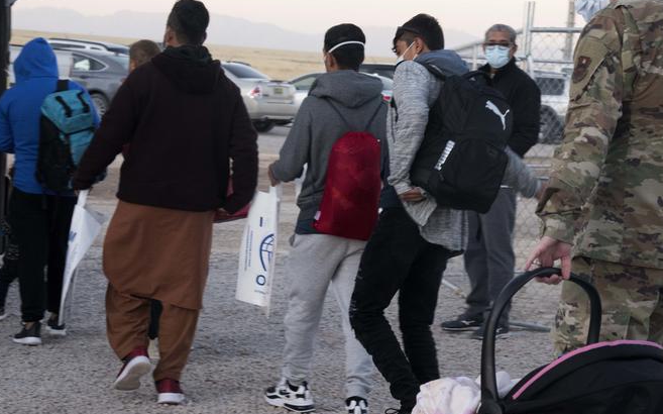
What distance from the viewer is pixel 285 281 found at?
9510mm

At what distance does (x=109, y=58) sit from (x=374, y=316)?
1993 cm

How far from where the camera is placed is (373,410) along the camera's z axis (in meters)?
5.80

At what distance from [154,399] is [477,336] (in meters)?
2.62

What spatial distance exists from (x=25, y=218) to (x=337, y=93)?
7.73 feet

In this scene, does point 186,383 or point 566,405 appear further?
point 186,383

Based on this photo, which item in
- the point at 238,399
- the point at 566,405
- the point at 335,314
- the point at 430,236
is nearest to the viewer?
the point at 566,405

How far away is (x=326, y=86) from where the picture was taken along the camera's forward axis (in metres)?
5.36

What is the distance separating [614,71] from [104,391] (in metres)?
3.40

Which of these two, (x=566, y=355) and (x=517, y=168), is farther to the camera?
(x=517, y=168)

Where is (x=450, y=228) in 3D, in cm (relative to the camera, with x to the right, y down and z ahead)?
(51, 9, 499)

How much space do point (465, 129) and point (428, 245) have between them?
1.98ft

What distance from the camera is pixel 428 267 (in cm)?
514

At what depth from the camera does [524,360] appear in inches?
277

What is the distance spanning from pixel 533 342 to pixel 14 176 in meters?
3.47

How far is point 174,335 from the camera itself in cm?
568

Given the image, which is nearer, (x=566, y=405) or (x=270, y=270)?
(x=566, y=405)

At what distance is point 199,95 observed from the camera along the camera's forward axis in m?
5.59

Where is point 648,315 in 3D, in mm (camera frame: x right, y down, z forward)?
(976, 334, 3558)

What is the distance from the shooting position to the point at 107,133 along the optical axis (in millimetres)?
5516

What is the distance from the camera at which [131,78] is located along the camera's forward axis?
217 inches

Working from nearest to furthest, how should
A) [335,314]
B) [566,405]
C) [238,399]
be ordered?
[566,405] → [238,399] → [335,314]

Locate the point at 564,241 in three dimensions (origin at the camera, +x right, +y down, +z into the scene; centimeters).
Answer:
(67, 10, 333)
